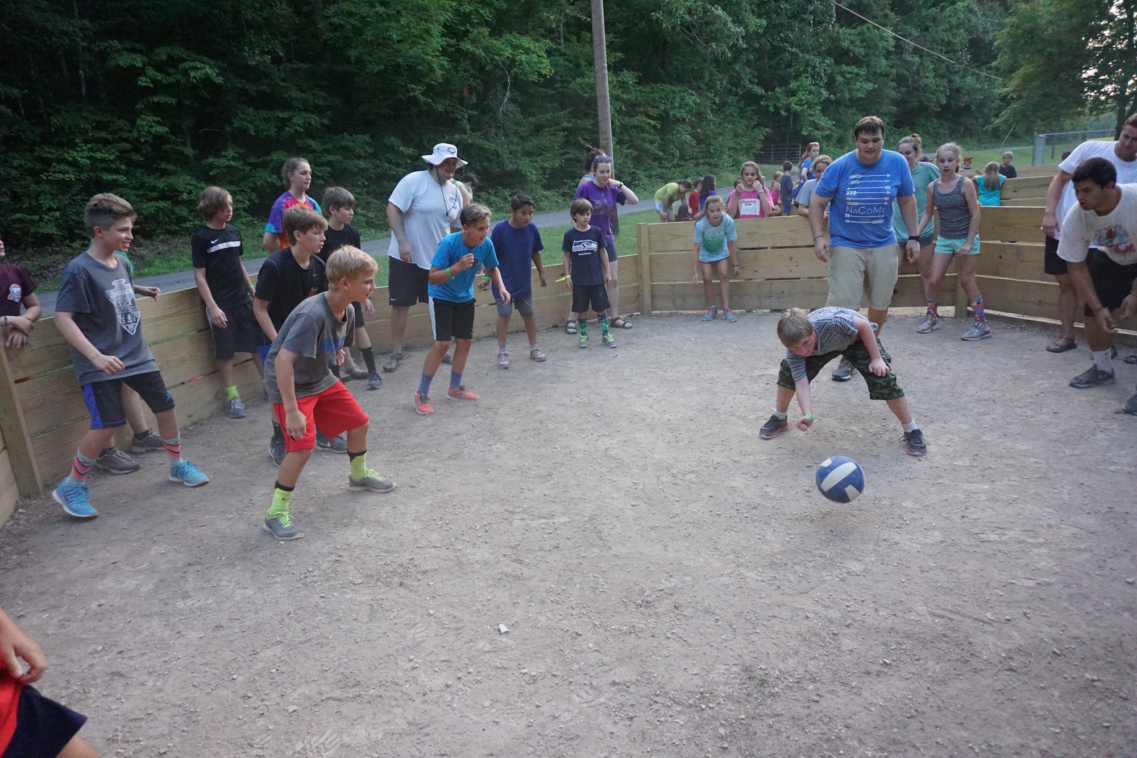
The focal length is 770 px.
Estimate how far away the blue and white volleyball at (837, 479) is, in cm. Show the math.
Edges: (815, 478), (864, 478)
Real span ≈ 26.8 cm
Span in pixels = 864 - 815 = 49 px
Distance = focal length × real span / span in pixels = 770 × 26.8 / 49 = 421.1 cm
